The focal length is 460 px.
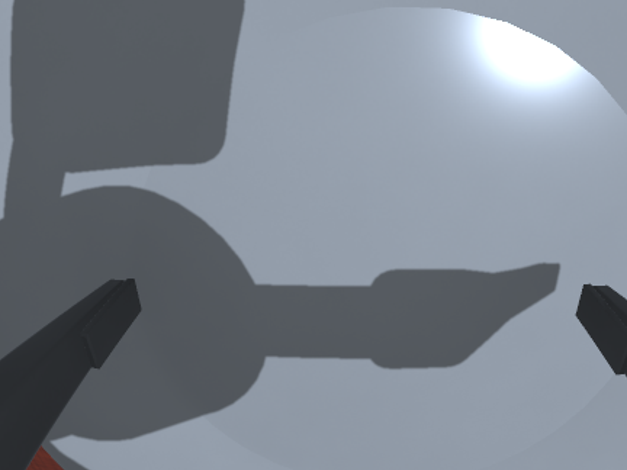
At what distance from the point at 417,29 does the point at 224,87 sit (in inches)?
1.74

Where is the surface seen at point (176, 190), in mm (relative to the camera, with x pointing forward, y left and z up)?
(108, 34, 11)

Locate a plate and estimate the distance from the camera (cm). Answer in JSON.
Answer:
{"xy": [378, 187], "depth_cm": 10.4}

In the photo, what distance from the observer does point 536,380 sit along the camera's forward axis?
124 mm

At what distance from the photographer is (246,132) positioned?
0.101 metres

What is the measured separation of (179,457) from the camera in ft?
0.462

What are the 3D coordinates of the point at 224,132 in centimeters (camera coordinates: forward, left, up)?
(10.1, 2.1, 2.3)

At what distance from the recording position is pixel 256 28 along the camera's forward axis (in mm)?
90

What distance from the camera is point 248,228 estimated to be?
11.0 centimetres

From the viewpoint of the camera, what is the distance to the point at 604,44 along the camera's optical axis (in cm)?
8.3

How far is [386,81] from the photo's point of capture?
9.4 cm

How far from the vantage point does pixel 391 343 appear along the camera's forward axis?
0.121 metres
